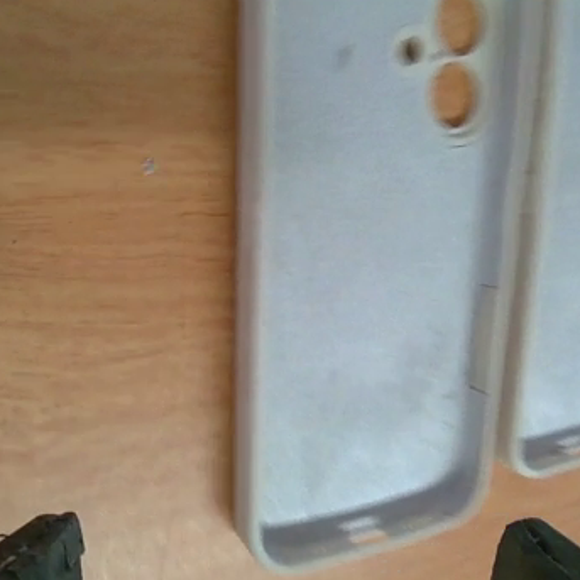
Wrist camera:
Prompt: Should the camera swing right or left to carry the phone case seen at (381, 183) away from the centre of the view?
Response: Left.

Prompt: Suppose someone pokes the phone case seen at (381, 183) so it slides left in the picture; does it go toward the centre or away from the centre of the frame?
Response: Toward the centre.

